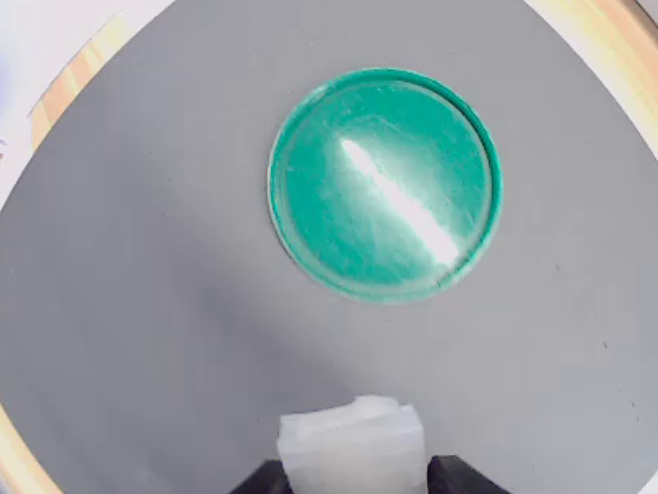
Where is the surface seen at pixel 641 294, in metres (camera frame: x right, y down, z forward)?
(0.145, 0.025, 0.162)

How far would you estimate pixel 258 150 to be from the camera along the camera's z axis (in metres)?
0.173

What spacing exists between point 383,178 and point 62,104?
16.9 centimetres

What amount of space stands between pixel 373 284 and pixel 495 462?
9.8cm

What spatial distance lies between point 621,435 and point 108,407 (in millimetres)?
252

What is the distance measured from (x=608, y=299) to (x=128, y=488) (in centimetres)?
25.1

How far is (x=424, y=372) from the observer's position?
0.165 metres

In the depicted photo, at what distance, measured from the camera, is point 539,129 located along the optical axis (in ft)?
0.555

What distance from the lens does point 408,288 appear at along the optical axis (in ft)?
0.539

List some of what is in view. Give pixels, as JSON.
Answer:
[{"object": "white terminal", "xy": [352, 462]}]

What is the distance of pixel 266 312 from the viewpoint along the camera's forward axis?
6.63 inches

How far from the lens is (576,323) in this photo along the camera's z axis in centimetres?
16.3

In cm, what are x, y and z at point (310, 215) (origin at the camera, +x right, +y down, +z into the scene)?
(-0.7, -1.1, 16.7)

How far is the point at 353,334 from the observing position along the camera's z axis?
0.167 m

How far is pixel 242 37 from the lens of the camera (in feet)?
0.580
